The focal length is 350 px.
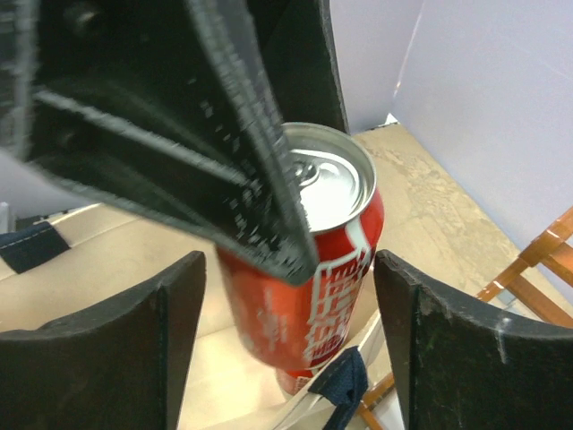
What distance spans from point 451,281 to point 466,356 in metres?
0.502

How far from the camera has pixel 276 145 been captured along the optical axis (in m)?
0.081

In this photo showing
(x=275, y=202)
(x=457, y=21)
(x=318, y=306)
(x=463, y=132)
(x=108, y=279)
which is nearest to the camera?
(x=275, y=202)

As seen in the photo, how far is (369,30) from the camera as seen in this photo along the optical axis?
1.972 ft

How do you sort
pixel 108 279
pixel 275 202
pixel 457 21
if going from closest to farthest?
pixel 275 202, pixel 108 279, pixel 457 21

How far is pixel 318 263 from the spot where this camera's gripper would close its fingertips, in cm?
4.8

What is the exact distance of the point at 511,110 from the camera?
516 millimetres

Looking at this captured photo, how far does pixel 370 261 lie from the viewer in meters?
0.126

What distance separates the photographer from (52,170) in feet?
0.281

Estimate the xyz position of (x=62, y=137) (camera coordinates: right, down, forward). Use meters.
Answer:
(-0.057, -0.020, 0.086)

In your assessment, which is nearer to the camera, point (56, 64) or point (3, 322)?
point (56, 64)

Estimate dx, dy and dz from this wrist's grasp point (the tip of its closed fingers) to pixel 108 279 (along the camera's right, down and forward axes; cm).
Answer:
(-16.3, 3.7, 16.1)

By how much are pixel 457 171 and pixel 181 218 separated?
65.1 centimetres

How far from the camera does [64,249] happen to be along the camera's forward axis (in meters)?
0.268

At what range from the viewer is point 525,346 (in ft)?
0.173

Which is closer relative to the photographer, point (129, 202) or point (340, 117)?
point (129, 202)

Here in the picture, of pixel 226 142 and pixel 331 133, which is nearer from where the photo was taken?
pixel 226 142

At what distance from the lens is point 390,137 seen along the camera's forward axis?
72.0 cm

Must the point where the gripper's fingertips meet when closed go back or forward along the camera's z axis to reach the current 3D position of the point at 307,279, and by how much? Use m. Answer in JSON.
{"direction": "back", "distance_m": 0.045}

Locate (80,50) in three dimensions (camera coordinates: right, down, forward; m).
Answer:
(-0.045, -0.036, 0.074)

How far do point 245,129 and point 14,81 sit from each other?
0.154 feet

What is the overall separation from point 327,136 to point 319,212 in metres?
0.037

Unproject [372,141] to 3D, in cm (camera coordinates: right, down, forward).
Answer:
(16.1, -15.7, 71.0)

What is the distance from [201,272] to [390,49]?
64.8 cm

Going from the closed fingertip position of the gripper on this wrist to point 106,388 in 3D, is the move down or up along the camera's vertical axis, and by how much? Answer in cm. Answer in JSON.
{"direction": "down", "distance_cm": 1.8}

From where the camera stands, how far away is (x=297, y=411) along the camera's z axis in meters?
0.211

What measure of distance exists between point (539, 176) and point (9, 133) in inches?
23.76
